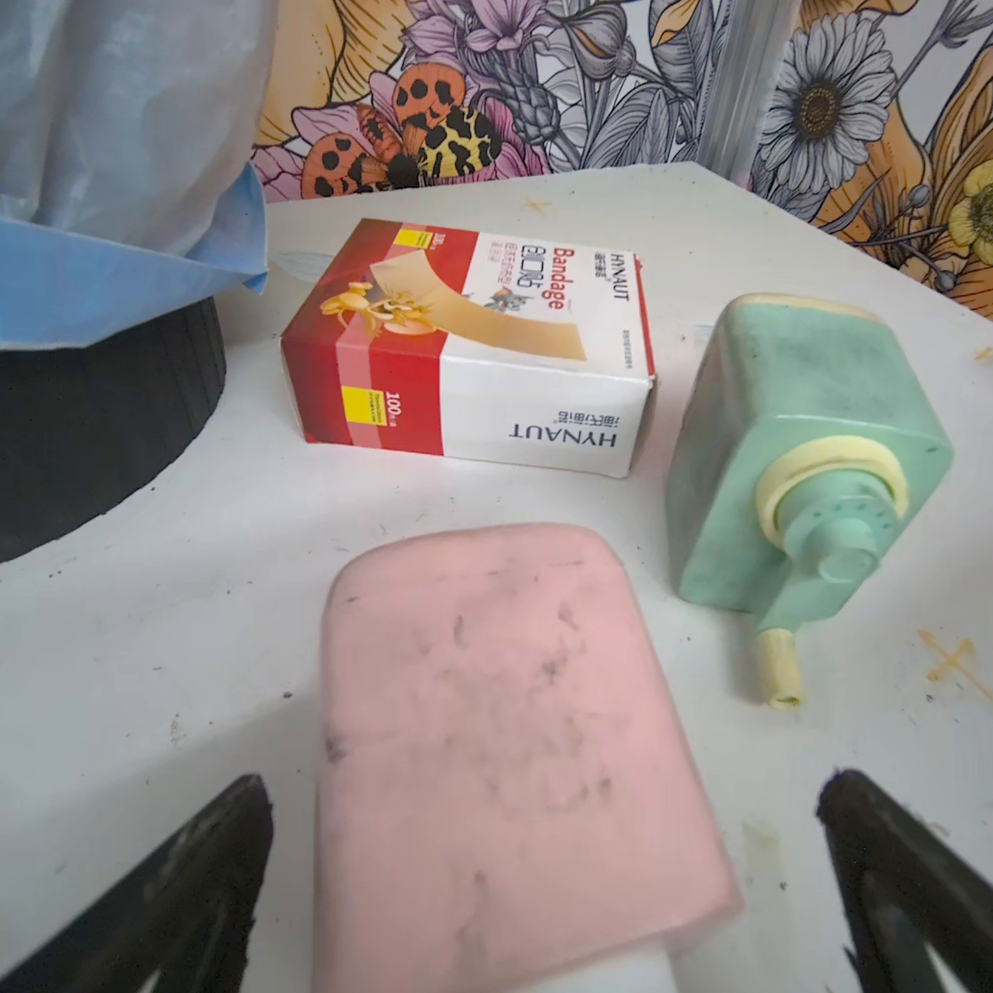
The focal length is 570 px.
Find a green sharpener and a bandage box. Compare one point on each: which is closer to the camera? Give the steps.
Green sharpener: at (807, 454), depth ~ 13.9 cm
Bandage box: at (482, 348), depth ~ 20.6 cm
Compare the depths: 13.9 < 20.6
Answer: green sharpener
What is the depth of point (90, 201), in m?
0.143
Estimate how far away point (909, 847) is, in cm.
7.5
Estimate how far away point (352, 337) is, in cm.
20.1
